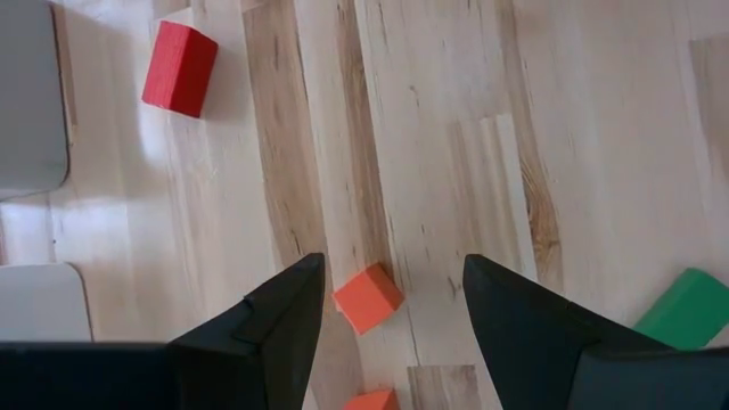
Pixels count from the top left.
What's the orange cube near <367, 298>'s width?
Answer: 3.5 centimetres
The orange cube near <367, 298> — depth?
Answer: 21.8 centimetres
